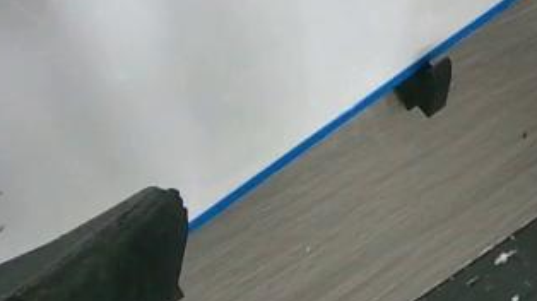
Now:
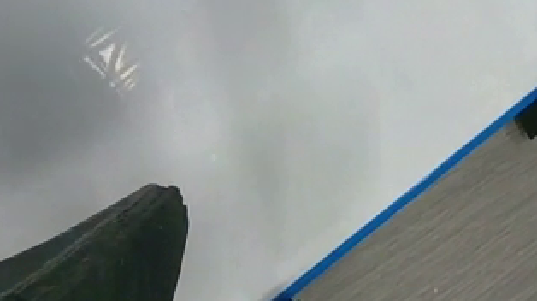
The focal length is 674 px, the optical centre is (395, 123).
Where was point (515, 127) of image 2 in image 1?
[394, 98]
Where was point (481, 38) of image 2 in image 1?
[347, 22]
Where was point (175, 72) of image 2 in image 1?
[16, 61]
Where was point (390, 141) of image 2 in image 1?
[254, 116]
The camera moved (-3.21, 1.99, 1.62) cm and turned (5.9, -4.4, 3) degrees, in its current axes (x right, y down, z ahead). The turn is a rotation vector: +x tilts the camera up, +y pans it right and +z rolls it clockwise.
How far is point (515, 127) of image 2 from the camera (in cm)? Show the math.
Match in image 1: (394, 98)
Lens distortion: small
Without the rotation = (394, 98) rotated by (-5.9, 4.4, -3) degrees = (446, 166)
Parallax in x = 446 - 515 = -69 px
Pixels from centre = 446 - 395 = 51 px
Depth = (focal length * move right - pixels from centre * move ahead) / parallax = (674 * (-3.21) - 51 * 1.62) / (-69) = (-2163.54 - 82.62) / (-69) = -2246.16 / (-69) = 32.6 cm
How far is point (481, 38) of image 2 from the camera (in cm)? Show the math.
Match in image 1: (347, 22)
Lens distortion: small
Without the rotation = (347, 22) rotated by (-5.9, 4.4, -3) degrees = (396, 94)
Parallax in x = 396 - 481 = -85 px
Pixels from centre = 396 - 395 = 1 px
Depth = (focal length * move right - pixels from centre * move ahead) / parallax = (674 * (-3.21) - 1 * 1.62) / (-85) = (-2163.54 - 1.62) / (-85) = -2165.16 / (-85) = 25.5 cm
